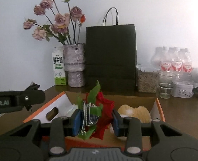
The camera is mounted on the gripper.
distance from camera to the tan plush toy at (134, 111)?
[A] 36 centimetres
[B] 73 centimetres
Answer:
A
Which is at less depth: the brown table at (188, 112) or the red artificial flower at (103, 112)?
[A] the red artificial flower
[B] the brown table
Answer:
A
Which is the far one, the milk carton at (59, 68) or the black paper bag at (111, 57)?
[A] the black paper bag
[B] the milk carton
Answer:
B
Tell me the distance between the tan plush toy at (134, 111) and the milk carton at (59, 68).
[A] 55 centimetres
[B] 35 centimetres
Answer:
A
Which is nearer in depth, the surface at (39, 47) or the surface at (88, 128)?
[A] the surface at (88, 128)
[B] the surface at (39, 47)
Answer:
A
How far is the surface at (43, 45) from me, looking through this camera?
[A] 289 centimetres
[B] 158 centimetres
[C] 87 centimetres
Answer:
C
